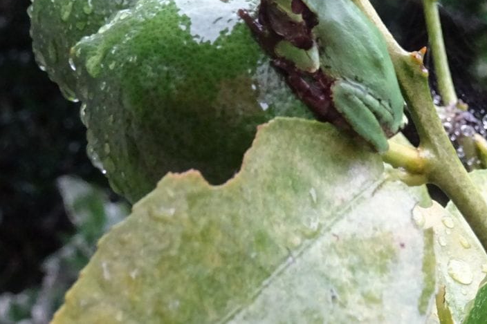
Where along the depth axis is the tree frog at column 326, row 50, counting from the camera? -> about 244mm
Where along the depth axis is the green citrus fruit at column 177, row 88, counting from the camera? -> about 245mm
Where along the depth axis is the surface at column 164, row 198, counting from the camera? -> about 222mm
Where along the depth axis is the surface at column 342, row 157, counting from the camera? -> about 241mm
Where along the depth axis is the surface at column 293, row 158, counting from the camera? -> about 233mm
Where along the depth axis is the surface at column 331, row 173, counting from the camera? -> about 238mm
